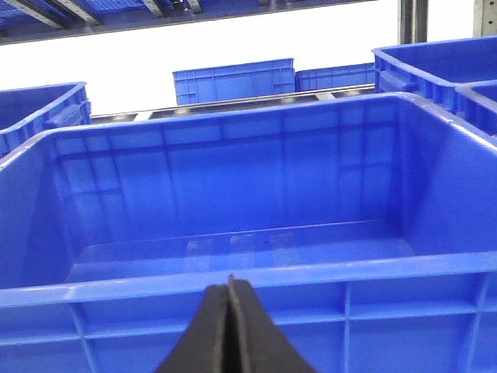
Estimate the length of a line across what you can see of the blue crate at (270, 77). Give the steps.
Real size ≈ 40.1 cm
Edges: (175, 88), (294, 75)
Size in pixels = √((294 − 175)² + (88 − 75)²) = 120 px
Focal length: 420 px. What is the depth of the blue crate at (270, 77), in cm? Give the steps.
Depth = focal length × real size ÷ size in pixels = 420 × 40.1 ÷ 120 = 140.3 cm
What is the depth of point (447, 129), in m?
0.371
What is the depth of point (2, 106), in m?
0.811
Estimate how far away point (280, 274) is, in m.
0.205
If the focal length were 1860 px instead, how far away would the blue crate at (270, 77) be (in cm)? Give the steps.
Depth = focal length × real size ÷ size in pixels = 1860 × 40.1 ÷ 120 = 621.5 cm
